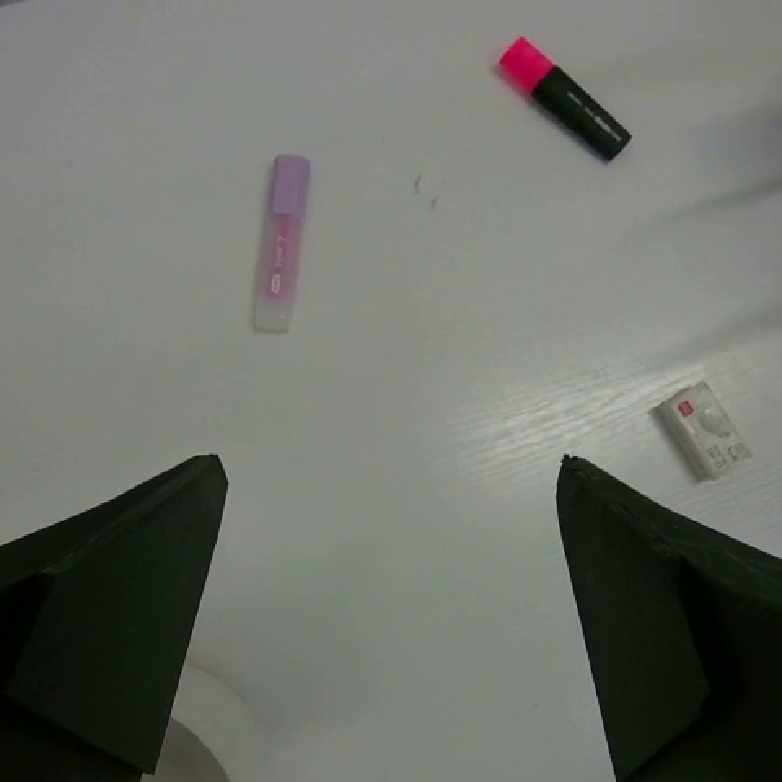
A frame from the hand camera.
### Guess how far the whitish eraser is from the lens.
15.6 inches

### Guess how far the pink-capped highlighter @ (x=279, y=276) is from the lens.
15.9 inches

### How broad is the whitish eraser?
1.4 inches

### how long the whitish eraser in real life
2.2 inches

